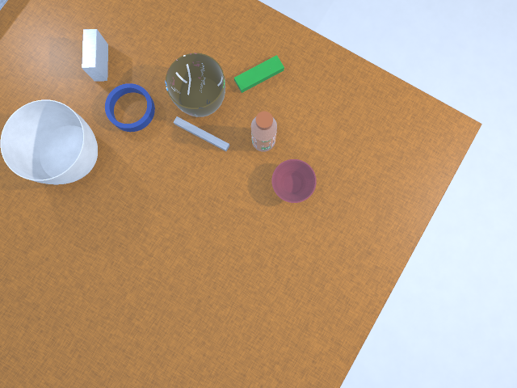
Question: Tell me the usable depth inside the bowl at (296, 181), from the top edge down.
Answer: approximately 0.034 metres

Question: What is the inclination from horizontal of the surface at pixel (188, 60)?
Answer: approximately 87°

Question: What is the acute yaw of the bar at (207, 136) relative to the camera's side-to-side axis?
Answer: approximately 28°

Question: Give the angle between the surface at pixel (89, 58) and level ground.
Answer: approximately 0°

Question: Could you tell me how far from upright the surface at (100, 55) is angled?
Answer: approximately 0°

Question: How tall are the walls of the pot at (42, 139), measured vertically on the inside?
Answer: approximately 0.096 metres

